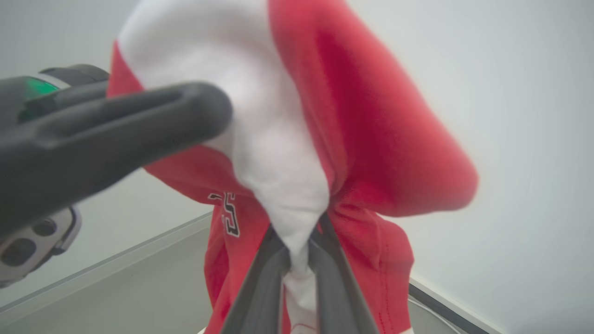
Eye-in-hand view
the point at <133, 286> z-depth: 71.4 centimeters
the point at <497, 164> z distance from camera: 41.9 centimeters
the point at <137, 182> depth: 67.7 centimeters
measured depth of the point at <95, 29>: 52.7 centimeters
